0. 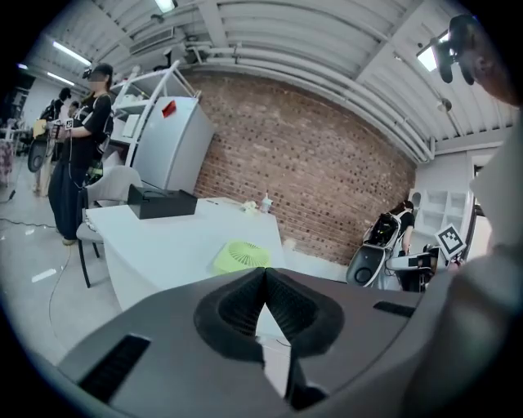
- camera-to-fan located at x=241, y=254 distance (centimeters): 30
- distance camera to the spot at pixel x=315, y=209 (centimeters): 148
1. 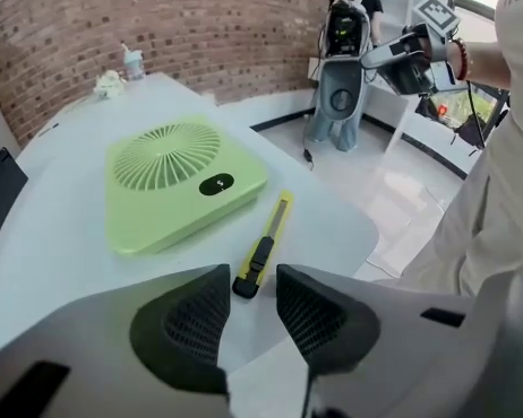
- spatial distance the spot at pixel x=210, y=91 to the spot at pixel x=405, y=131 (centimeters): 236
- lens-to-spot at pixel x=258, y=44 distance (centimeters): 102
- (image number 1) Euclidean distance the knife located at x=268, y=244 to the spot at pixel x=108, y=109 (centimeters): 57
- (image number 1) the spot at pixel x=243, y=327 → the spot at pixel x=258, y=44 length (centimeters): 169
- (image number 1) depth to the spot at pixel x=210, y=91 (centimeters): 110
